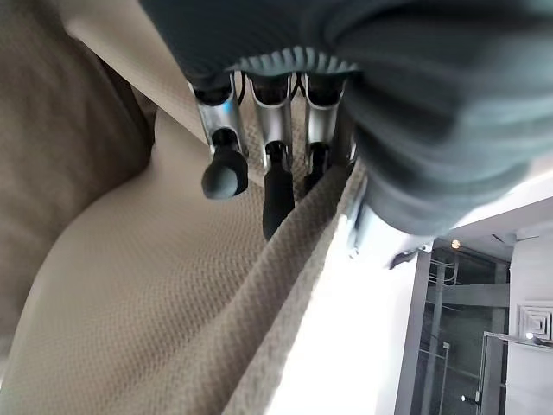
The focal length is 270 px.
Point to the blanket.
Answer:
(285,284)

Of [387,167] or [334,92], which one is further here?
[334,92]

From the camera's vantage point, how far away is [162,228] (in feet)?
0.707

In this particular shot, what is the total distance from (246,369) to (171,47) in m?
0.091

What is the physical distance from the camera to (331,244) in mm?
82

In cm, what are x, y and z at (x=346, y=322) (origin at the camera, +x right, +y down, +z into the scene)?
(2.5, 3.9, 10.8)

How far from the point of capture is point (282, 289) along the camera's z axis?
0.291 ft

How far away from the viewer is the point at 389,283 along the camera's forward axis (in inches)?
6.07

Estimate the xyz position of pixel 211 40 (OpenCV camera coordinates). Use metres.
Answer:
(-0.017, -0.044, 0.065)

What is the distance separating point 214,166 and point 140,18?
0.595 feet

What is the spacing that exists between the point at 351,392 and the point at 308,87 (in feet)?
0.504

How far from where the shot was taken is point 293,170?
0.129 meters

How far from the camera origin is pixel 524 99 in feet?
0.150

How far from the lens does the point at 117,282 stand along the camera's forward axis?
200 mm

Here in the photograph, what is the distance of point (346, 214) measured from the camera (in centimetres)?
8.7

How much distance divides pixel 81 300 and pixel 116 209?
0.308ft

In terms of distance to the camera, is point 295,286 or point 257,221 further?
point 257,221

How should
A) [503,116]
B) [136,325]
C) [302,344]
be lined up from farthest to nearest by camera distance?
1. [136,325]
2. [302,344]
3. [503,116]
